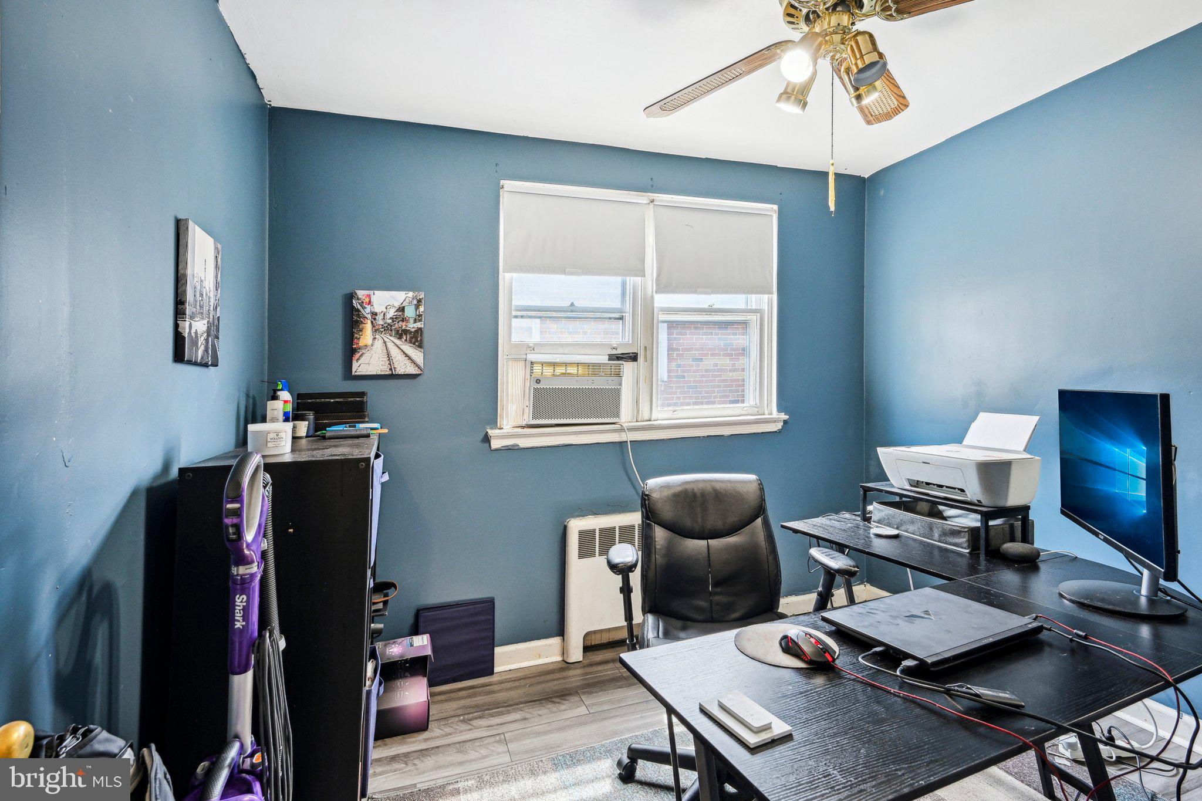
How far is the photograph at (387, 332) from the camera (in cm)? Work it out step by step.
Opposite edges: (387, 290), (387, 375)
Real size ≈ 35.8 cm
Size in pixels = 375 − 290 = 85 px
Focal length ≈ 530 px
Distance from the camera = focal length × real size ÷ size in pixels = 530 × 35.8 ÷ 85 = 223.2 cm
